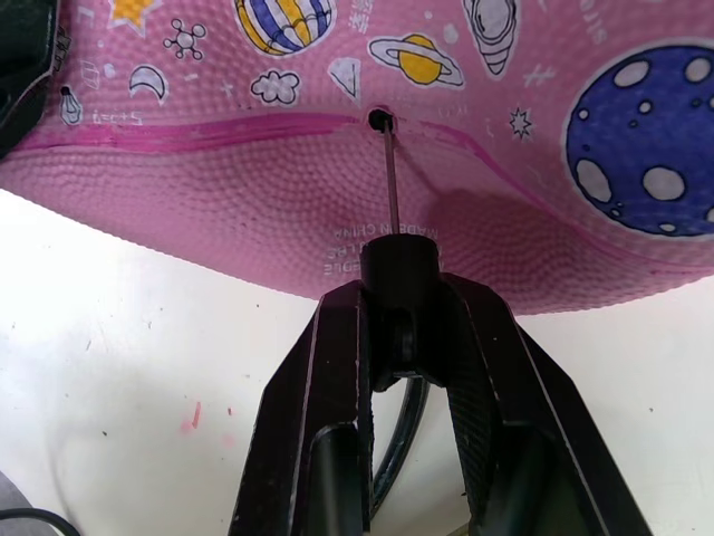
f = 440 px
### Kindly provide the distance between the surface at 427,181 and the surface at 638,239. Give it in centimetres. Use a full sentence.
The straight-line distance between the surface at 427,181 and the surface at 638,239 is 5.2 cm.

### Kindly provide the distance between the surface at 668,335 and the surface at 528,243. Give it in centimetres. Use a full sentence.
The straight-line distance between the surface at 668,335 and the surface at 528,243 is 5.5 cm.

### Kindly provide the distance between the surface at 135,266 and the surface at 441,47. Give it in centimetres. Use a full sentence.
The straight-line distance between the surface at 135,266 and the surface at 441,47 is 20.4 cm.

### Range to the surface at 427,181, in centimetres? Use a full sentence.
The surface at 427,181 is at a depth of 11.1 cm.

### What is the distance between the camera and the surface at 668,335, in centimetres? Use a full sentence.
Looking through the camera, the surface at 668,335 is about 11.9 cm away.

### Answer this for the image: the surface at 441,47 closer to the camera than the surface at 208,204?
yes

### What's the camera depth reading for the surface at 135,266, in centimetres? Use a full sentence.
The distance from the camera to the surface at 135,266 is 23.4 cm.

